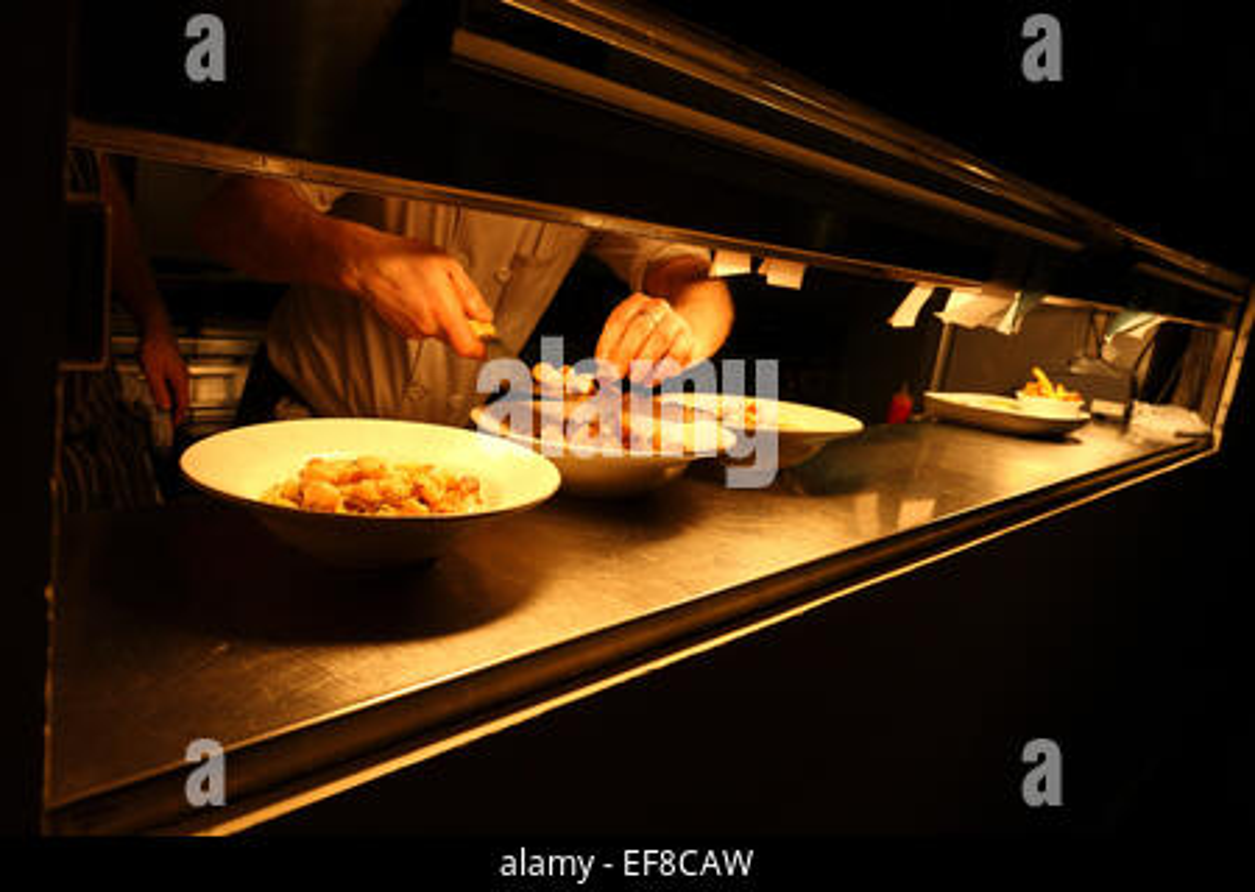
In terms of distance to the camera, between the yellow food in bowl @ (x=375, y=489) and point (x=146, y=759) the larger belongs to the yellow food in bowl @ (x=375, y=489).
Of the plated food @ (x=369, y=483) and point (x=375, y=163), the lower depth value goes to point (x=375, y=163).
As the crow flies, the plated food @ (x=369, y=483) to the yellow food in bowl @ (x=375, y=489) is 0.8 cm.
Judging by eye, point (x=567, y=436) is 97.1 cm from the camera.
In camera coordinates, point (x=812, y=224) has a depth of 83.5 cm.
Measured in 3D, the distance from point (x=812, y=224) to point (x=567, y=436) is 30.7 cm.
